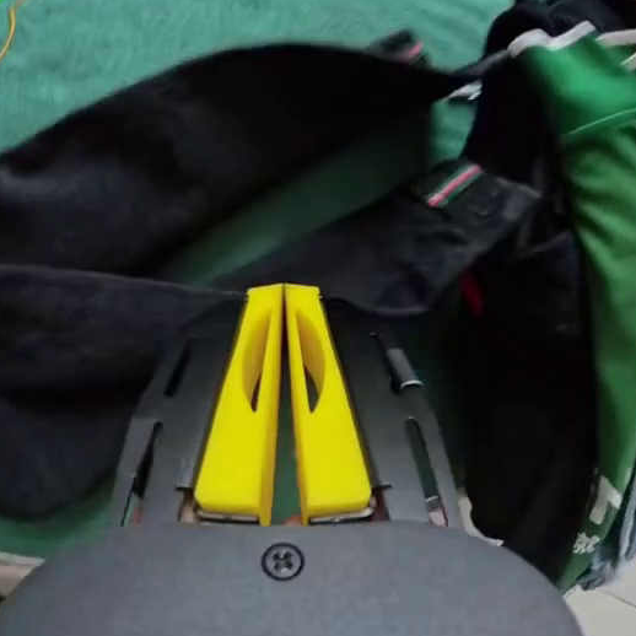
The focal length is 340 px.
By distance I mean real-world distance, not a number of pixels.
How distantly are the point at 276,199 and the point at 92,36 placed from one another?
236 millimetres

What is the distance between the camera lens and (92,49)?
8.06 inches

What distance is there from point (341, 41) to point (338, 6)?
53mm

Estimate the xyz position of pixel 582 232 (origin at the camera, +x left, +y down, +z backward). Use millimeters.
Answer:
(-212, -64, -225)

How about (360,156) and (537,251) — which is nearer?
(537,251)

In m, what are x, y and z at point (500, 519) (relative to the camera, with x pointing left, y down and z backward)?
(-0.202, 0.221, -0.315)

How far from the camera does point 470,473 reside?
35.9 cm

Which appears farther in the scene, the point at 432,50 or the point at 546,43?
the point at 432,50

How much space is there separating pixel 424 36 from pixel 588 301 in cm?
36.8

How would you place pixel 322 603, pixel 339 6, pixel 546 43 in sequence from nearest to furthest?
pixel 322 603, pixel 546 43, pixel 339 6

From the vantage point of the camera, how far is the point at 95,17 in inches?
7.82

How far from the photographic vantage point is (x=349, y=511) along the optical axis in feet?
0.206

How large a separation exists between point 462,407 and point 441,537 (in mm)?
367

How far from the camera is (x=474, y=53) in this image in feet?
1.217

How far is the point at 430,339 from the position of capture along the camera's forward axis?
36.5 cm

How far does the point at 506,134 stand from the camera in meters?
0.263

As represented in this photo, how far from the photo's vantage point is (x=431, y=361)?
367mm

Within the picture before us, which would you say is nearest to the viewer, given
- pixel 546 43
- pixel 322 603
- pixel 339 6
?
pixel 322 603

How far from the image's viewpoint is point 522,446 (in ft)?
0.943

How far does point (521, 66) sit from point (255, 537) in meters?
0.360

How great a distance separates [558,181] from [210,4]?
36.0cm

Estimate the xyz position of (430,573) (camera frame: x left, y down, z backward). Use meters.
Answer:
(-0.018, 0.041, -0.045)
